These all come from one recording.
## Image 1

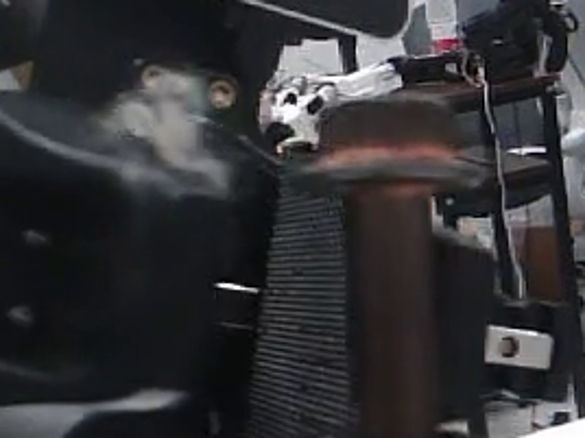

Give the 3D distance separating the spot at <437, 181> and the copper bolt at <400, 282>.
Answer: 1.1 cm.
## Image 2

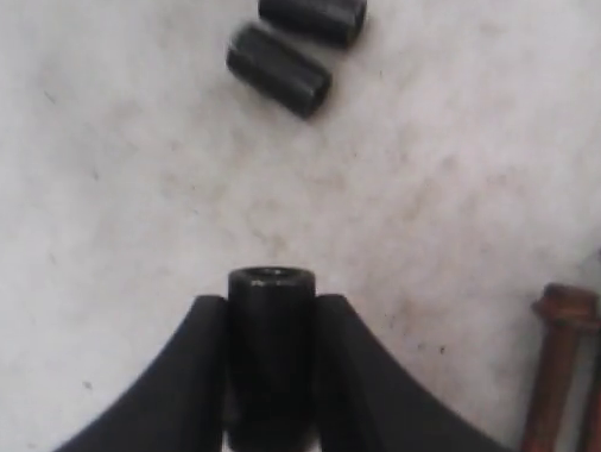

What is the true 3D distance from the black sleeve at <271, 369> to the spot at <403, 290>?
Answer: 10.4 cm.
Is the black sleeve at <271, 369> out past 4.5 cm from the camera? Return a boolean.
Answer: True
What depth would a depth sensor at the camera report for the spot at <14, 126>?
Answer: 22.2 cm.
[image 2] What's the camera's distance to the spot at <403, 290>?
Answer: 20.5 cm.
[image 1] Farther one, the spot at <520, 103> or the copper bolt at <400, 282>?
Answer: The spot at <520, 103>.
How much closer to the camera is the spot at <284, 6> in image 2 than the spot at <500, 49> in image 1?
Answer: 184.3 cm.
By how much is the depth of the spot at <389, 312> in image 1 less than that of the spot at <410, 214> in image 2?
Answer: 9.7 cm.
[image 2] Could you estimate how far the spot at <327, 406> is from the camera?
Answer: 10.4 cm.
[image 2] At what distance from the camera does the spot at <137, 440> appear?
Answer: 7.0 cm.
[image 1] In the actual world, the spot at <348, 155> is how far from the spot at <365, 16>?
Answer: 11.3 cm.
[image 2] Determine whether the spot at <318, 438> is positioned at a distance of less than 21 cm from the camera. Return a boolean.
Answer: True
